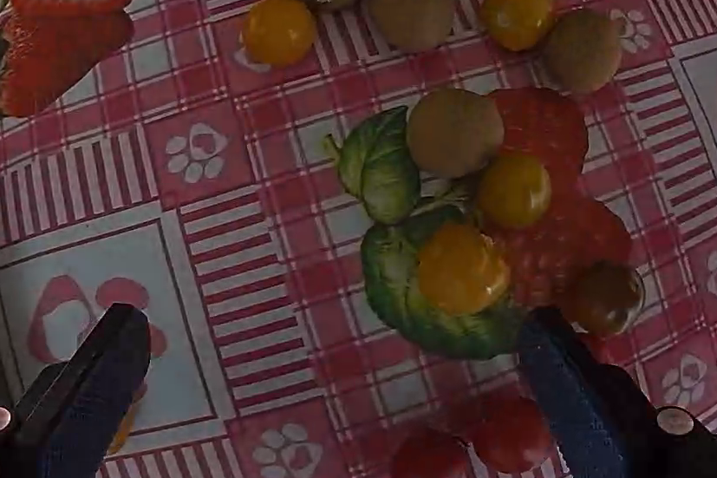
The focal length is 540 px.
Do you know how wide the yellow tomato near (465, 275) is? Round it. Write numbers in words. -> two centimetres
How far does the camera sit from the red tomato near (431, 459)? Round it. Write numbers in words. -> twelve centimetres
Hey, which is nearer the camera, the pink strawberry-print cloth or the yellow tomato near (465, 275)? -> the yellow tomato
